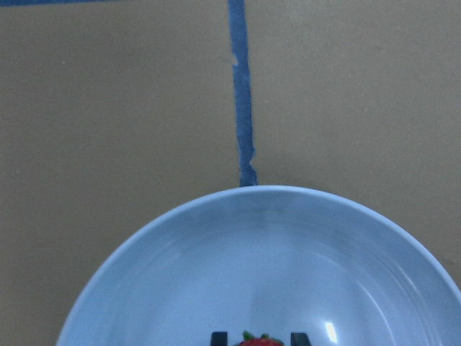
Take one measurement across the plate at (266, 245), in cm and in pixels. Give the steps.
Actual span ≈ 16.1 cm
Edges: (101, 265), (441, 265)
Span in the image = 441 - 101 = 340 px
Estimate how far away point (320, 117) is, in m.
0.19
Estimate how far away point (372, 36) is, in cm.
19.1
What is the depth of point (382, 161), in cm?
18.4
